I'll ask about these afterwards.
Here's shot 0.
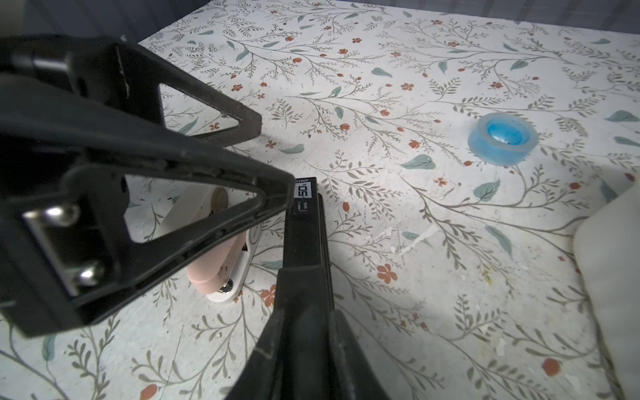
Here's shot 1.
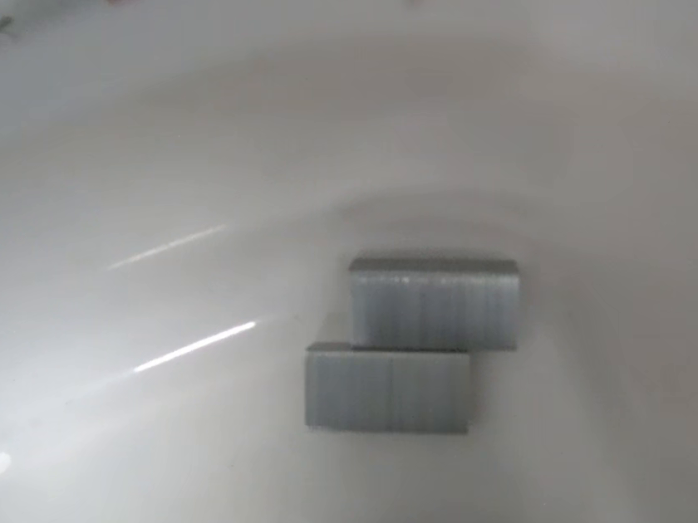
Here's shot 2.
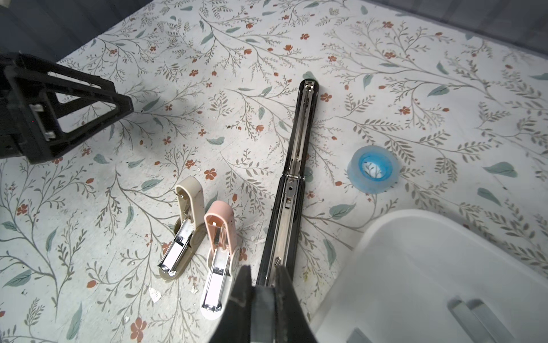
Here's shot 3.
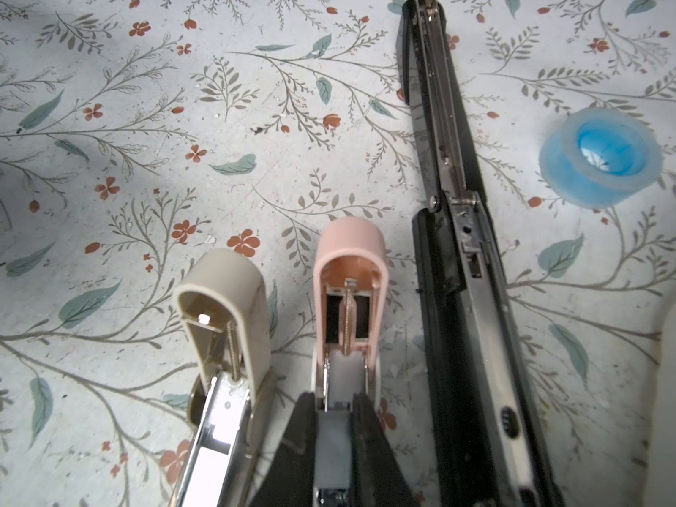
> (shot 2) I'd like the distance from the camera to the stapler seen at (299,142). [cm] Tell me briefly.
23.3 cm from the camera.
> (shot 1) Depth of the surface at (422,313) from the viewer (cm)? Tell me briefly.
9.0 cm, roughly.
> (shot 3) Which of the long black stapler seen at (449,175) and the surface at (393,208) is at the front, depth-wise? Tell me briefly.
Looks like the long black stapler seen at (449,175).
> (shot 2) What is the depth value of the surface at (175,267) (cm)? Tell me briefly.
Close to 20.8 cm.
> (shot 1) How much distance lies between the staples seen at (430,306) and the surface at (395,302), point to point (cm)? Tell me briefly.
Estimated: 0.6 cm.
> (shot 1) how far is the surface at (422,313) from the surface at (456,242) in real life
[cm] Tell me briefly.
Roughly 1.3 cm.
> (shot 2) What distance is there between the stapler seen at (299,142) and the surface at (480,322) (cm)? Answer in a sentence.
I get 21.9 cm.
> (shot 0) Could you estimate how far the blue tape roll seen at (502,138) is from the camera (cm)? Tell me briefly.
Approximately 22.4 cm.
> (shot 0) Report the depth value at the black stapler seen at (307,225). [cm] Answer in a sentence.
The camera is 14.5 cm from the black stapler seen at (307,225).
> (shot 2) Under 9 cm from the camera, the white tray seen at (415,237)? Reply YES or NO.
NO
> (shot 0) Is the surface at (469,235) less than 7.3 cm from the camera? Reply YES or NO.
NO
